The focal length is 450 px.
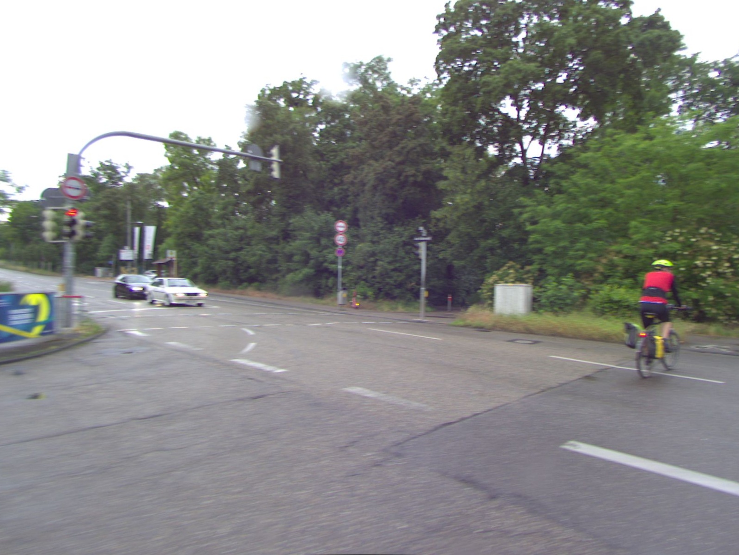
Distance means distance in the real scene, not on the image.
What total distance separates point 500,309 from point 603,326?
3568 millimetres

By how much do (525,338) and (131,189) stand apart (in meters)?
75.8

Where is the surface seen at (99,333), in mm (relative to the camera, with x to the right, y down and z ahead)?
(-6778, 1343, 11327)

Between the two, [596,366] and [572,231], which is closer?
[596,366]

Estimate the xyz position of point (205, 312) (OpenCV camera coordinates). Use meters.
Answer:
(-6.43, 1.31, 17.71)

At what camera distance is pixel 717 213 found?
19.1 meters

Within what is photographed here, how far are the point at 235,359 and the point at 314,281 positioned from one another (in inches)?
907

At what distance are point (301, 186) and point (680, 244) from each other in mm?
26491

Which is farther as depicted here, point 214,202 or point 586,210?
point 214,202

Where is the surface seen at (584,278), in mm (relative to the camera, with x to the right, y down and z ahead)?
(8656, 29, 18386)

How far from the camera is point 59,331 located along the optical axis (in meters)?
11.2

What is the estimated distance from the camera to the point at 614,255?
1746 centimetres

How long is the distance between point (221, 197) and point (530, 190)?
29.9m

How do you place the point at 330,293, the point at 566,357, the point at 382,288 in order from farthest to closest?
the point at 330,293 → the point at 382,288 → the point at 566,357

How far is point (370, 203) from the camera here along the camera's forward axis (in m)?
31.3

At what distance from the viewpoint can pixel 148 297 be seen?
22.5 m

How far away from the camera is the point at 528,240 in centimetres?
2211

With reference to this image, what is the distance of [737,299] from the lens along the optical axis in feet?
49.5

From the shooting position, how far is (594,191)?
1870 centimetres

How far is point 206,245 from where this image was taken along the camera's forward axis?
4506 centimetres

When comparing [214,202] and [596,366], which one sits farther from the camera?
[214,202]

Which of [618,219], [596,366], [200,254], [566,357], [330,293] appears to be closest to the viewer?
[596,366]

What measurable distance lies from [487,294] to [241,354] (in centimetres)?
1510
